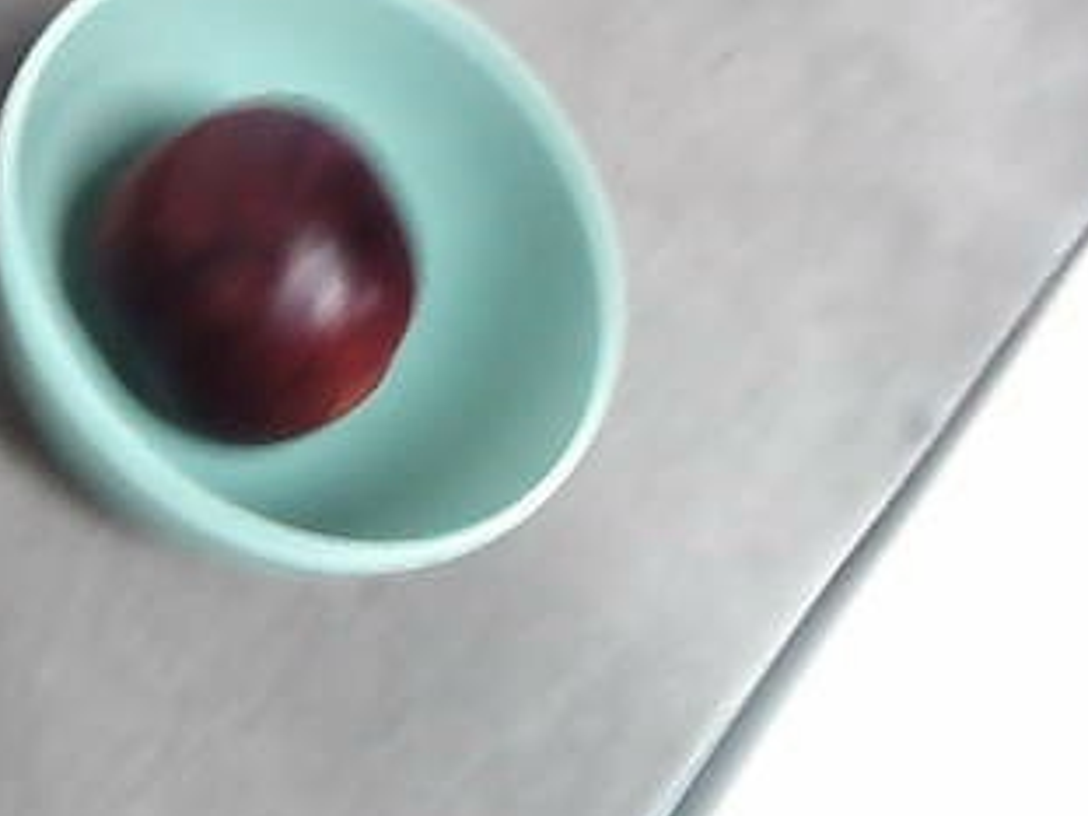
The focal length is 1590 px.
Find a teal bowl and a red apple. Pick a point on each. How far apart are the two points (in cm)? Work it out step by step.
Teal bowl: pixel (484, 411), depth ≈ 32.4 cm
Red apple: pixel (253, 236), depth ≈ 27.8 cm
Difference in the image plane ≈ 5.0 cm
Depth difference = 32.4 - 27.8 = 4.6 cm
Straight-line distance = √(difference in the image plane² + depth difference²) = √(5.0² + 4.6²) = 6.8 cm
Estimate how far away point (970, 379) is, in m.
0.428
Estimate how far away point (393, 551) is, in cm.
28.2
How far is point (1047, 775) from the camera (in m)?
0.400
